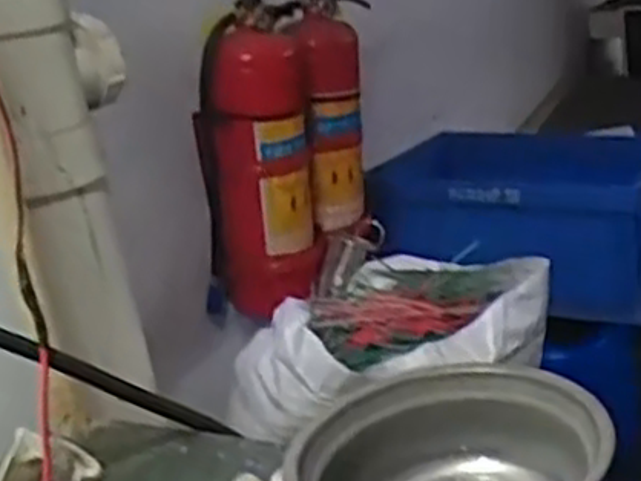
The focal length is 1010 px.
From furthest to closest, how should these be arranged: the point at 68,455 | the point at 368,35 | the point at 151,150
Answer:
the point at 368,35 → the point at 151,150 → the point at 68,455

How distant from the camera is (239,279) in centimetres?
152.1

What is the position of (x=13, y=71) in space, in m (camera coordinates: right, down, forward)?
(-0.259, -0.146, 0.917)

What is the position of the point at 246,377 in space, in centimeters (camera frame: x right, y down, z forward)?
(-7.9, 15.1, 113.1)

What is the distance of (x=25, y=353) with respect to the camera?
0.719 metres

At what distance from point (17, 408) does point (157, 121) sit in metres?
0.741

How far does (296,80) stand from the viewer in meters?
1.438

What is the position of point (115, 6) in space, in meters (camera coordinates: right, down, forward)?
(-0.259, -0.302, 1.358)

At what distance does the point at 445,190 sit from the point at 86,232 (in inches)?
34.22

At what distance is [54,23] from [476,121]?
1.983 m

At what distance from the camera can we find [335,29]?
143.7cm

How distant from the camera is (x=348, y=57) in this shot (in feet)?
4.820

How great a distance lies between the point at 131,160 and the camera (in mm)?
1415

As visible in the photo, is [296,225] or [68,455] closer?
[68,455]

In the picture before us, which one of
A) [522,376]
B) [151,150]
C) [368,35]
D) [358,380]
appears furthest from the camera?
[368,35]

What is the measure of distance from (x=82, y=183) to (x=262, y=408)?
30.2 centimetres

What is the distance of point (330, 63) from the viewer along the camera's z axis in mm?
1460

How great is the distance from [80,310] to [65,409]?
6.39 inches

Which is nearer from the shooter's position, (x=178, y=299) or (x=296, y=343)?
(x=296, y=343)

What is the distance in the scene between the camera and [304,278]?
1526 millimetres

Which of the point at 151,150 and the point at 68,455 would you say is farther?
the point at 151,150

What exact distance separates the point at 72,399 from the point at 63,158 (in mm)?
239

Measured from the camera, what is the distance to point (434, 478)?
26.09 inches
